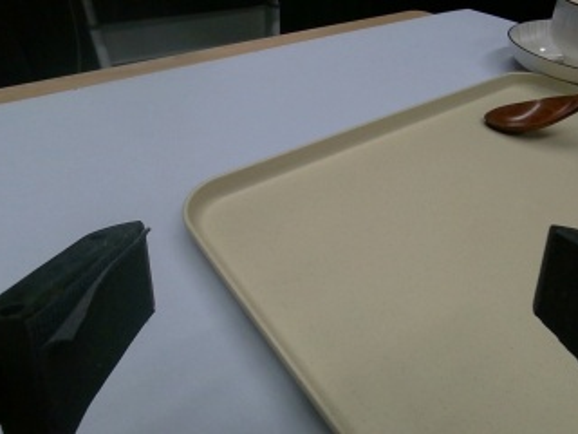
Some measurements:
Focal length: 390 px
Does the point at column 474, row 371 appear deeper in the image than the point at column 156, row 98?
Answer: No
The point at column 46, row 407 closer than the point at column 452, row 364?
Answer: Yes
Relative to the camera, is the point at column 407, row 319 nearer than the point at column 443, row 409?
Answer: No
Depth to the point at column 300, row 66, please.
Answer: 16.8 in
Straight-line distance, the point at column 156, row 98 to the point at column 407, row 319?
Answer: 11.7 in
